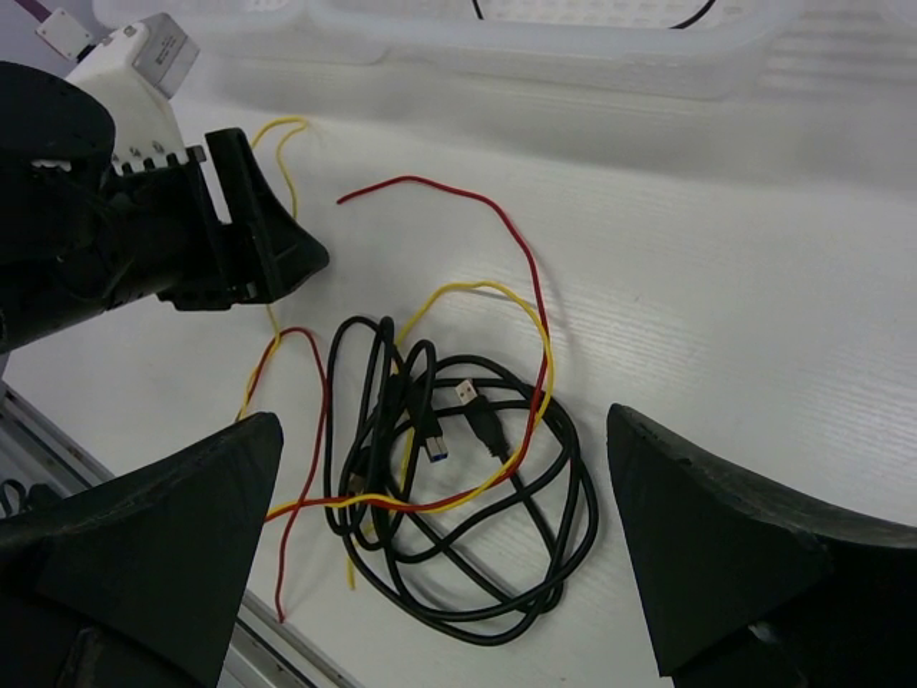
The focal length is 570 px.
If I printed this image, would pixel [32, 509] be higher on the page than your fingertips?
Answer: No.
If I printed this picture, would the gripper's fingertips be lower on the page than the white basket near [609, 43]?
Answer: Yes.
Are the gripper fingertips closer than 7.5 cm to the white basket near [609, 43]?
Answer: No.
